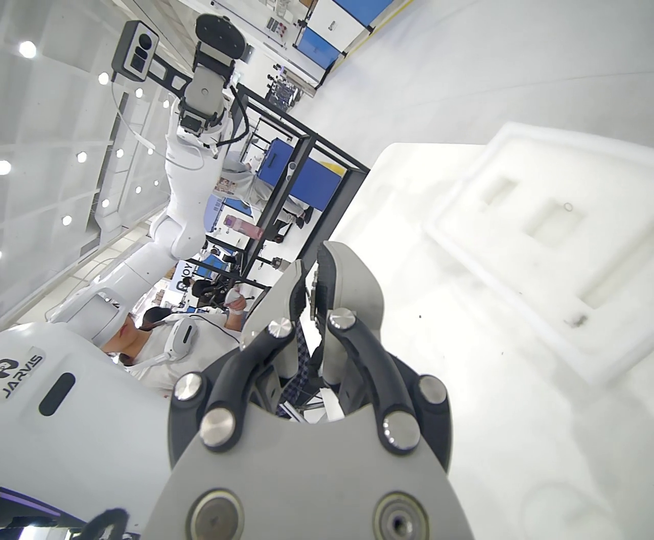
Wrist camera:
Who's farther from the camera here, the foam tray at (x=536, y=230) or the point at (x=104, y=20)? It would be the point at (x=104, y=20).
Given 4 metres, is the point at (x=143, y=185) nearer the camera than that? No
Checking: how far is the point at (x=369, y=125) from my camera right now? Depth: 2.55 metres.
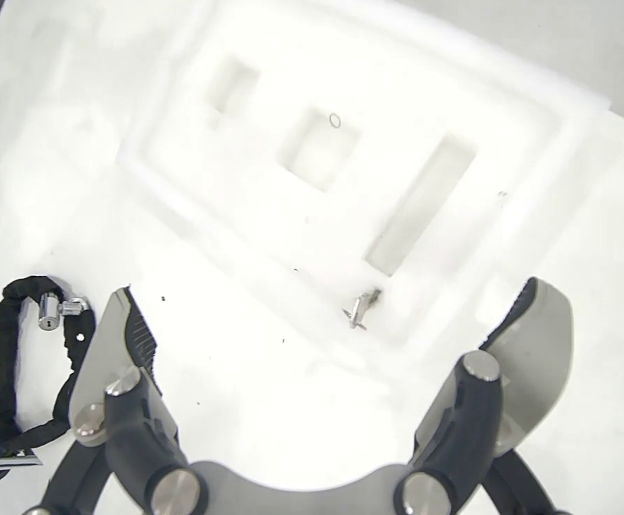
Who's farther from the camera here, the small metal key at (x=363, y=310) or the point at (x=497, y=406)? It would be the small metal key at (x=363, y=310).
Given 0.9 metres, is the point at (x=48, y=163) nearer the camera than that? Yes
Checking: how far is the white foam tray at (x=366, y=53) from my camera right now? Depth: 0.23 metres.
